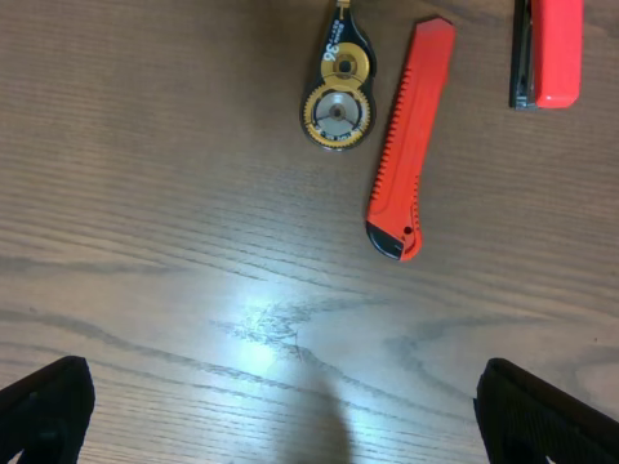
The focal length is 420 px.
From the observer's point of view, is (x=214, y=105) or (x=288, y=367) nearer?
(x=214, y=105)

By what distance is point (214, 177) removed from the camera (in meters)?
0.277

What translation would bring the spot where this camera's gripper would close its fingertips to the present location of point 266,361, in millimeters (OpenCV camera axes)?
(-24, 59, 203)

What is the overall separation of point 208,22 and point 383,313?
0.224m

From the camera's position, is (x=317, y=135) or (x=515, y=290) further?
(x=515, y=290)

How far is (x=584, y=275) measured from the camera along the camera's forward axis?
0.947ft

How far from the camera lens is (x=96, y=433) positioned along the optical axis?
0.308m

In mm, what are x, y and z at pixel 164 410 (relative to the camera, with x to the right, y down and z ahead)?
(-109, 134, 304)

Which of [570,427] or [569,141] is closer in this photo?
[570,427]

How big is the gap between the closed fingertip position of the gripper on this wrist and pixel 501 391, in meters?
0.047

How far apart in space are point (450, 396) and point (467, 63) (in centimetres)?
22.4

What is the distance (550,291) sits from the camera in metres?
0.290

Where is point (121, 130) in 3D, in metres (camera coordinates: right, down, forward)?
(-0.126, -0.068, 0.271)

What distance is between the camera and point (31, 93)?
10.51 inches

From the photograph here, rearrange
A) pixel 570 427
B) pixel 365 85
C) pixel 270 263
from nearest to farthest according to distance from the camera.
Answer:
pixel 570 427
pixel 365 85
pixel 270 263

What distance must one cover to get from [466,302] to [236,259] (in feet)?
0.521

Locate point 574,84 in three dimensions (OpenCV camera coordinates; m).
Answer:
(0.140, -0.078, 0.230)

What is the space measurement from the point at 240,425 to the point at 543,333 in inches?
8.80

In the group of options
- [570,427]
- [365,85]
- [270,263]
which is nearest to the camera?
[570,427]

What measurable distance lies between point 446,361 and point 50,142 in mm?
312

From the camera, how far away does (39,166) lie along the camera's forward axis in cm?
27.5

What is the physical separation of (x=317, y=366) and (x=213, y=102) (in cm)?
19.5

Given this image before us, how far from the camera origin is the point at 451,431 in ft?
1.007

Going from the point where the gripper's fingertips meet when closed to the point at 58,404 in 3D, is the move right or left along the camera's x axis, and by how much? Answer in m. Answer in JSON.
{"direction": "left", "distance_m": 0.042}

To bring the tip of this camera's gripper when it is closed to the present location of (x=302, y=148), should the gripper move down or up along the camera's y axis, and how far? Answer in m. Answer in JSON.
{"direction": "up", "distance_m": 0.088}

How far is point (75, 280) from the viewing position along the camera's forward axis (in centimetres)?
28.8

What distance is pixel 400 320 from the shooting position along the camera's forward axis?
0.963 feet
